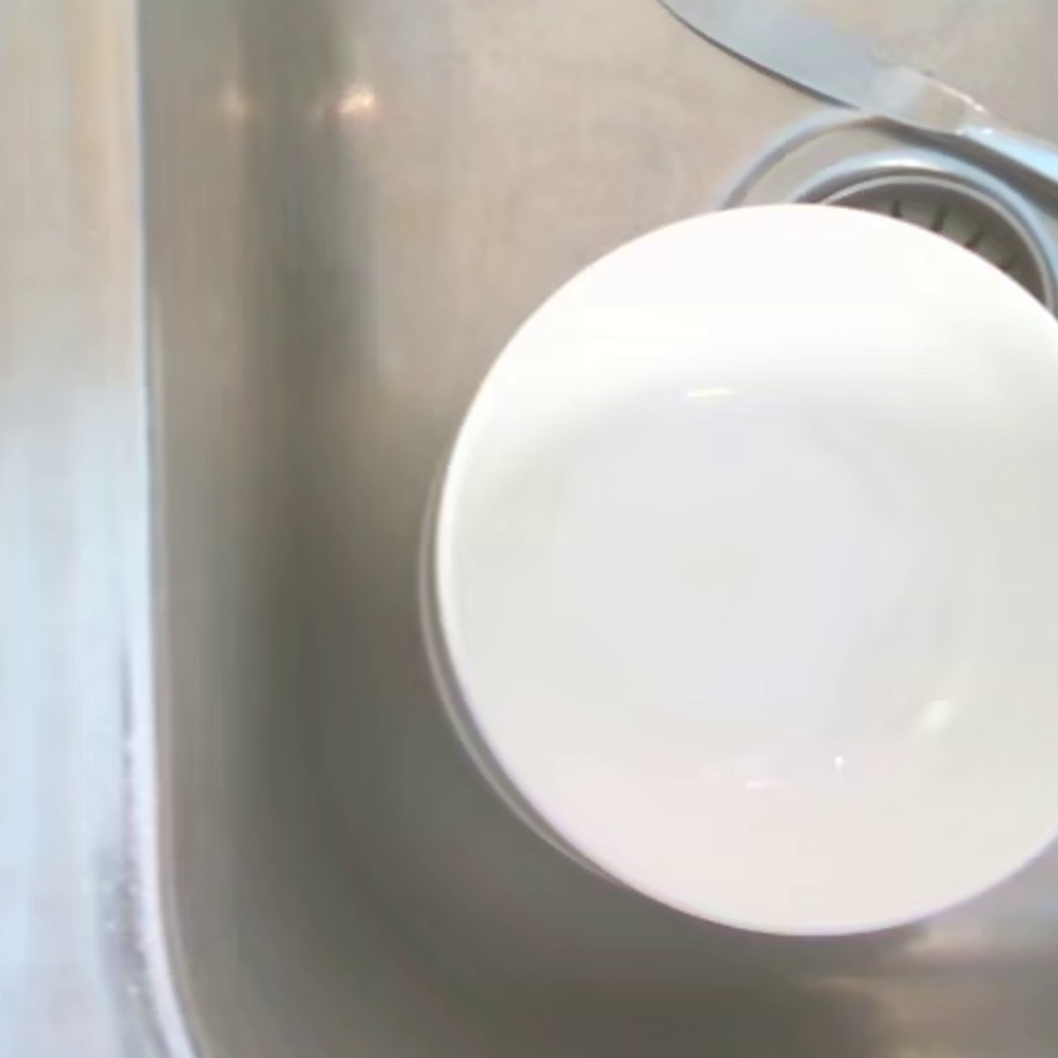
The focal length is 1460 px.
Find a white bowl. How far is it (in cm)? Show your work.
Location: (799, 559)
Edge pixels: (640, 889), (960, 247)
Span in the image = sqrt((960 - 640)^2 + (889 - 247)^2) = 717 px
True span: about 15.0 cm
Distance = focal length * true span / span in the image = 1460 * 15.0 / 717 = 30.5 cm
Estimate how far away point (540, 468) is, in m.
0.317
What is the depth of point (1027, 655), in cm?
31.6
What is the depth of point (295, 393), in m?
0.401
